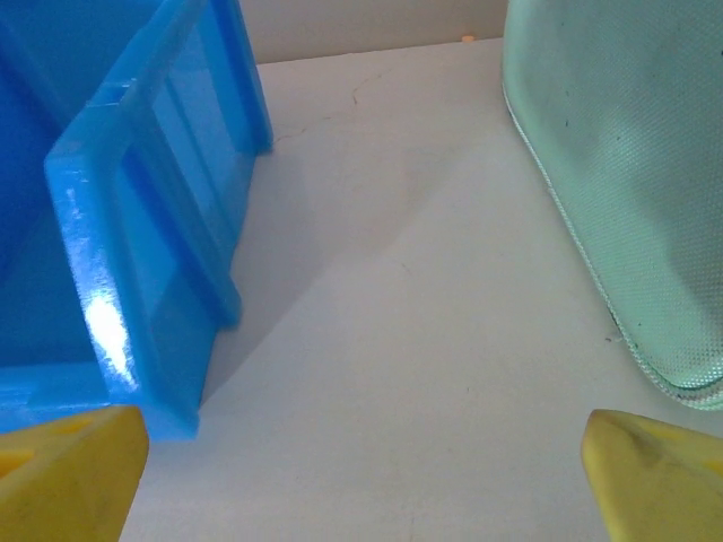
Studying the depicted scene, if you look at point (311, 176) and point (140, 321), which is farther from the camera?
point (311, 176)

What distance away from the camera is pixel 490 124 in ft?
0.943

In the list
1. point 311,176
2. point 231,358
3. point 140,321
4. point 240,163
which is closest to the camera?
point 140,321

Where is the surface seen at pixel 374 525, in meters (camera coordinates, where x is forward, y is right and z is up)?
(0.148, 0.005, -0.085)

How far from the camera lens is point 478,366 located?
0.593 ft

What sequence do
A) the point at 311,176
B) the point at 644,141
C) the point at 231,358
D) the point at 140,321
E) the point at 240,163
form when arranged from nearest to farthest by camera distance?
the point at 140,321 < the point at 644,141 < the point at 231,358 < the point at 240,163 < the point at 311,176

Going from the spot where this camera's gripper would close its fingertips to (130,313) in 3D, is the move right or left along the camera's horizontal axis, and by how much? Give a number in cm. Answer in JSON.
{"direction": "left", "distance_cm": 6.3}

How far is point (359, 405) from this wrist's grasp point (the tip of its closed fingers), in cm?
8.4

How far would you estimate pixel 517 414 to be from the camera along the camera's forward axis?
0.546 feet

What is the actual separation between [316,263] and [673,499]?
0.578 feet

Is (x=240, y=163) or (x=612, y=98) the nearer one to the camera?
(x=612, y=98)

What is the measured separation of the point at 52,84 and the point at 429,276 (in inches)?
10.38

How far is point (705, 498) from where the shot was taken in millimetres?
63

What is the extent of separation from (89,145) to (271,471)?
123 mm

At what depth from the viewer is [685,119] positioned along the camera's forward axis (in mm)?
133

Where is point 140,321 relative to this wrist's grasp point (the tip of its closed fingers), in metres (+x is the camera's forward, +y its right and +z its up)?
(0.028, -0.062, 0.020)

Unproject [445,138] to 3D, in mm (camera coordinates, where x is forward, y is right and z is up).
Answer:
(282, 55, 85)

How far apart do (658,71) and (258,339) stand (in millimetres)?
181

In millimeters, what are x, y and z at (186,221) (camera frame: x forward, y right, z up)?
(158, -61, 18)

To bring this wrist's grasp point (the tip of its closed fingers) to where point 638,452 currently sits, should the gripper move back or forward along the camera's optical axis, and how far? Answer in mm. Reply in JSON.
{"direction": "back", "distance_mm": 17}

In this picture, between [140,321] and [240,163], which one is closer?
[140,321]

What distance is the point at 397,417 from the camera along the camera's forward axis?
0.560 ft

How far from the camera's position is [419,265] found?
21.7cm

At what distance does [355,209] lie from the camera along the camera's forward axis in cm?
24.8

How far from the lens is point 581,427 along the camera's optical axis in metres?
0.161

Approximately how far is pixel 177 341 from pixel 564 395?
14.7 cm
